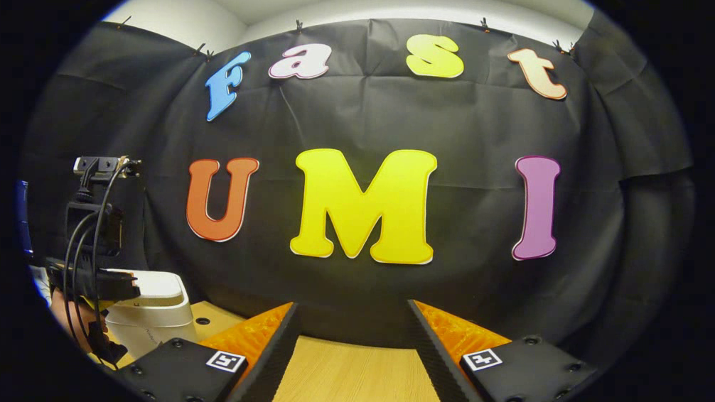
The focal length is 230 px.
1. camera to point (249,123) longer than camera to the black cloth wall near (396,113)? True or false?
true
